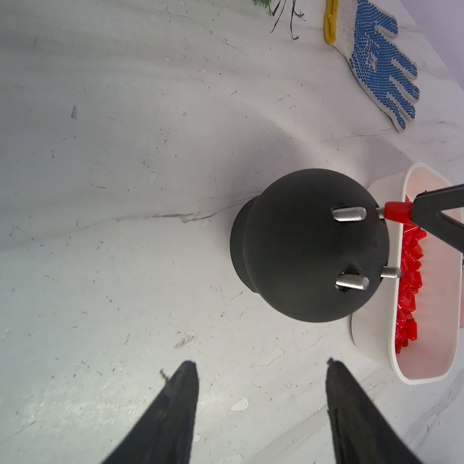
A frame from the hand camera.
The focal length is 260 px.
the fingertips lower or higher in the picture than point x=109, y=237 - lower
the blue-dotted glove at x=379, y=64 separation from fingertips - 43.3 cm
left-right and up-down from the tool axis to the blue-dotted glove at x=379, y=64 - right 16.7 cm, up 11.7 cm
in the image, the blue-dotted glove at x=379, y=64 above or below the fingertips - above
